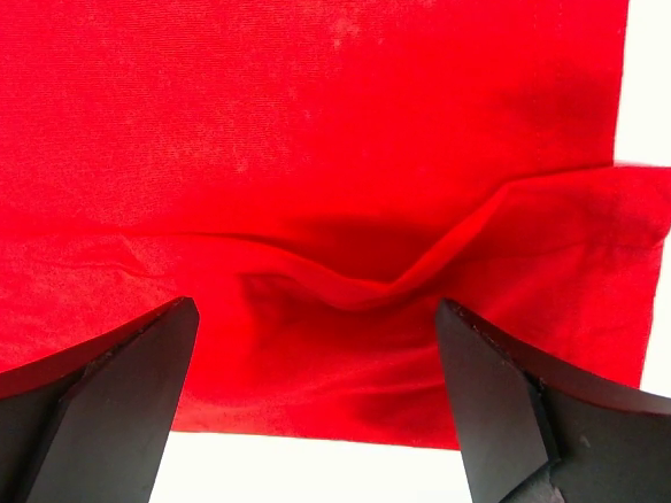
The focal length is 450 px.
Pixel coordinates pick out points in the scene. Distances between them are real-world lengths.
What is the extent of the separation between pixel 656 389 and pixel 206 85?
18.8cm

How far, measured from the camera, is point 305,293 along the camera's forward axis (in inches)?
6.76

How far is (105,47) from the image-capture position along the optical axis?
150 mm

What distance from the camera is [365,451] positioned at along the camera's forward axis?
204 millimetres

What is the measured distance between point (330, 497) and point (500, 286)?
5.72 inches

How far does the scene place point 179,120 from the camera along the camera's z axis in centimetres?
15.5

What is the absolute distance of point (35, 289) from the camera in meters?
0.205

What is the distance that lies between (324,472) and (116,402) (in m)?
0.149

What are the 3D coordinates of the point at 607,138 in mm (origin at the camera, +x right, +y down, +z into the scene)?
(77, -32, 127)

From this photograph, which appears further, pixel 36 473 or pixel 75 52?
pixel 75 52

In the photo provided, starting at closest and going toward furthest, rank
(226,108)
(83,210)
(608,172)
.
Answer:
(608,172), (226,108), (83,210)

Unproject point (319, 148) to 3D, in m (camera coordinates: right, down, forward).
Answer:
(-0.005, -0.034, 0.148)

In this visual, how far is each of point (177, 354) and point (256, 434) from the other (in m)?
0.097

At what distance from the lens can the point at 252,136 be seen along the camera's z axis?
151 millimetres

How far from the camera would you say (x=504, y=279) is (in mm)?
151

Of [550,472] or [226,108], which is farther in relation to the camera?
[226,108]

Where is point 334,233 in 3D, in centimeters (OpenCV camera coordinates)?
(0.0, -0.6, 16.0)

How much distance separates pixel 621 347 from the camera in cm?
14.9

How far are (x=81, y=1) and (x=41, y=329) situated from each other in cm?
15.0

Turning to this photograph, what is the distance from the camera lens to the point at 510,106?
5.11 inches

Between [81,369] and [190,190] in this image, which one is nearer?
[81,369]

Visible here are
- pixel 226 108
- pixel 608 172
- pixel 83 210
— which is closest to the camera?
pixel 608 172

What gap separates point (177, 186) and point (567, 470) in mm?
148
